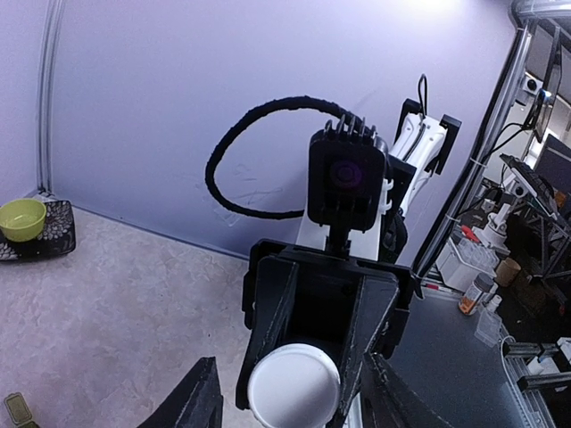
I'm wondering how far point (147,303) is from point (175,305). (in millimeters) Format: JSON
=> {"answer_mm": 48}
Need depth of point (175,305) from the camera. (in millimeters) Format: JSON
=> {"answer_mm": 503}
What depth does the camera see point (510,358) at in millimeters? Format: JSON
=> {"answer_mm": 579}
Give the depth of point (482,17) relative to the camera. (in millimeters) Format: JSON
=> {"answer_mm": 478}
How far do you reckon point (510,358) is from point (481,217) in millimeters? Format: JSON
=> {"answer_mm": 781}
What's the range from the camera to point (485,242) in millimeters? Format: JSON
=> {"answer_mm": 1116}
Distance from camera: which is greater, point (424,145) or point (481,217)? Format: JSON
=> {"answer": "point (481,217)"}
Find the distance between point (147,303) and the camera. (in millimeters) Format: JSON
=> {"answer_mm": 483}
